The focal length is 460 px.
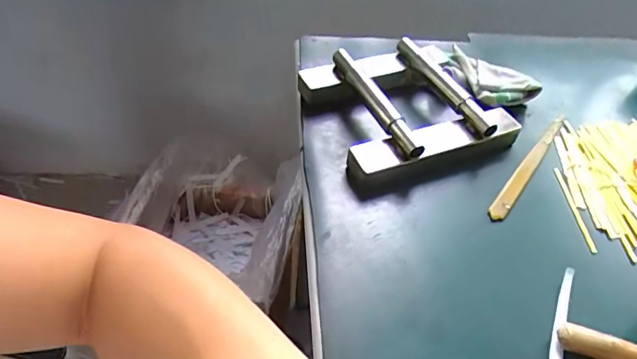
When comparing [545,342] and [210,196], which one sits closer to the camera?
[545,342]

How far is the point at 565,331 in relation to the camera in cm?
36.1

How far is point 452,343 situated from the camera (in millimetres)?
366

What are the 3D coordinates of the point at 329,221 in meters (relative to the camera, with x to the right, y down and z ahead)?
(0.011, 0.040, 0.437)

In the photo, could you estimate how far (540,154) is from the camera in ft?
1.751

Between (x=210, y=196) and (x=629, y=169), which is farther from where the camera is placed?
(x=210, y=196)

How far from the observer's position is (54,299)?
0.247 metres

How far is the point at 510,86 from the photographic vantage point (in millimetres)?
579

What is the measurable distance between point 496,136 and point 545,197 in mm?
84

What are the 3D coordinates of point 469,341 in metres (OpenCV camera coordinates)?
(0.119, 0.128, 0.368)

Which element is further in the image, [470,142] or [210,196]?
[210,196]

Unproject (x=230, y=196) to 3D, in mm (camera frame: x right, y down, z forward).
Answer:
(-194, 38, 1027)

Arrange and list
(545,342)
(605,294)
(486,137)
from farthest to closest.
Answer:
1. (486,137)
2. (605,294)
3. (545,342)

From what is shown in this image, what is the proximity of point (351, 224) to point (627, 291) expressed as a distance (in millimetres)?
249

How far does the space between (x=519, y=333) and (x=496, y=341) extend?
21 mm

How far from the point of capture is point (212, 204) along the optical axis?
1043 mm

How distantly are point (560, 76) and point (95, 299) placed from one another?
2.795 feet

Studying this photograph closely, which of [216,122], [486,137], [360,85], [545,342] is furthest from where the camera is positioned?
[216,122]

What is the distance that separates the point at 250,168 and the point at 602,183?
0.810 meters

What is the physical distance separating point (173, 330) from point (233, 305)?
0.031 m

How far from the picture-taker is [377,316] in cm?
37.6

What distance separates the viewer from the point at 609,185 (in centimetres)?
49.8

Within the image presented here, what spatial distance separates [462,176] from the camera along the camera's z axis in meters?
0.500
